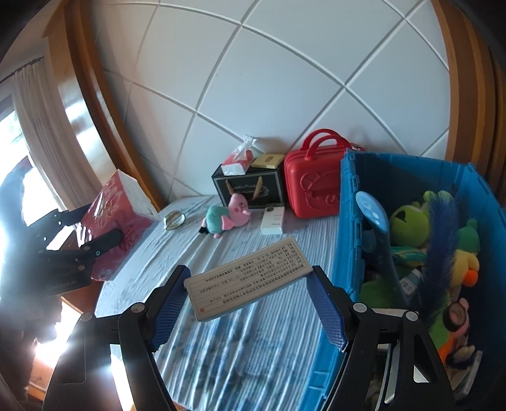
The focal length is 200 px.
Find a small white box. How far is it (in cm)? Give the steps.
Location: (273, 218)
Edge pixels: (262, 219), (283, 221)
Size in pixels = √((283 - 262)² + (221 - 219)²) = 21 px
Physical size ≈ 7.7 cm
Distance = focal length × physical size / size in pixels = 200 × 7.7 / 21 = 73.3 cm
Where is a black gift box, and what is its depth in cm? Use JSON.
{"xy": [273, 194], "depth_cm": 75.9}
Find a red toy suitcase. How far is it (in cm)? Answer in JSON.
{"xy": [311, 167], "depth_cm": 55.8}
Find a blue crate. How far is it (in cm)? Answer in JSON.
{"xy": [398, 180], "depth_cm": 39.4}
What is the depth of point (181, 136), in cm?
83.5
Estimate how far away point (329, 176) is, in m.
0.56
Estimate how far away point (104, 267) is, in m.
0.18
